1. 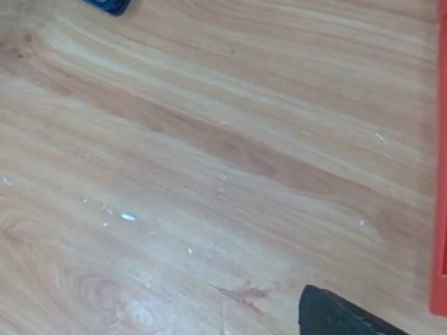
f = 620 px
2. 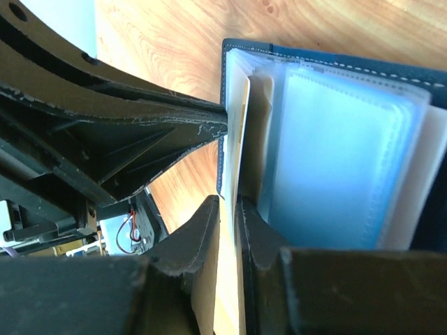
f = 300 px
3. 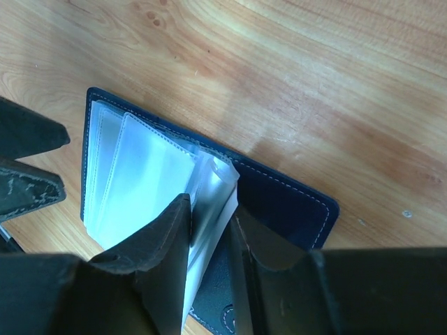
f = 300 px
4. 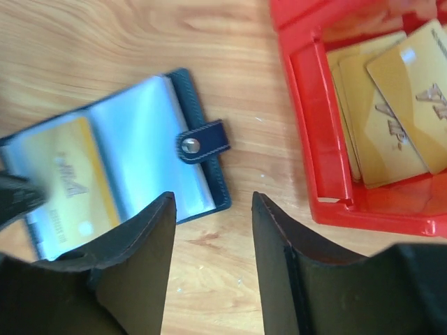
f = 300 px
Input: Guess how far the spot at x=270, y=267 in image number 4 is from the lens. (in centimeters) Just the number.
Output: 9.9
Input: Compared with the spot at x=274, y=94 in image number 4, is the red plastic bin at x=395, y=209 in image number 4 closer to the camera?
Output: Yes
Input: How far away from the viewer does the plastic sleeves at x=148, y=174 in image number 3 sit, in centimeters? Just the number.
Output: 16.8
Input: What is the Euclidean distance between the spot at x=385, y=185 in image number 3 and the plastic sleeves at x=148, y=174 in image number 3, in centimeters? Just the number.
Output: 11.7
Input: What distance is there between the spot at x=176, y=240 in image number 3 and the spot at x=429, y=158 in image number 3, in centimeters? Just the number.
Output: 9.2
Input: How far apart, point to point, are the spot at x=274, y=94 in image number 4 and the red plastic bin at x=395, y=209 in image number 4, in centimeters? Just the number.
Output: 10.7
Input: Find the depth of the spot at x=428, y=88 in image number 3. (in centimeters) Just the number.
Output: 10.3
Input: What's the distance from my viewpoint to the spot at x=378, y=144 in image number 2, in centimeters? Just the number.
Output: 8.0
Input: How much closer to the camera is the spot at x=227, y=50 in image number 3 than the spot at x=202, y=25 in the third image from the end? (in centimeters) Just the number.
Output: 6.2
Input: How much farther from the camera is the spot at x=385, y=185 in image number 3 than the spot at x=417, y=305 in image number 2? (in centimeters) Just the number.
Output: 8.7
